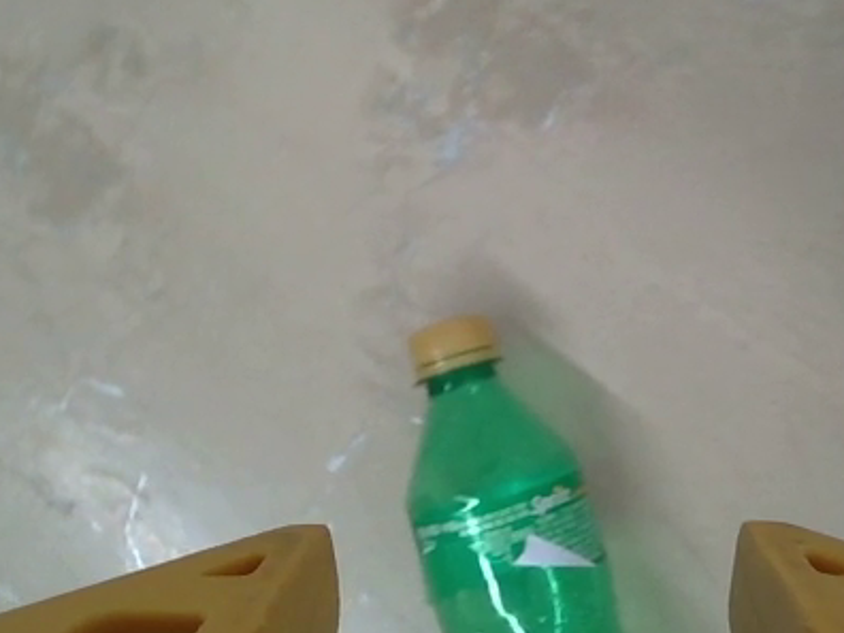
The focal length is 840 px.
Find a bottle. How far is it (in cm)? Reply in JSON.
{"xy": [525, 585], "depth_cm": 26.1}
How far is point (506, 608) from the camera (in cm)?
26.1
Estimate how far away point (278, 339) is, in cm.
33.5
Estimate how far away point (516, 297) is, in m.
0.333
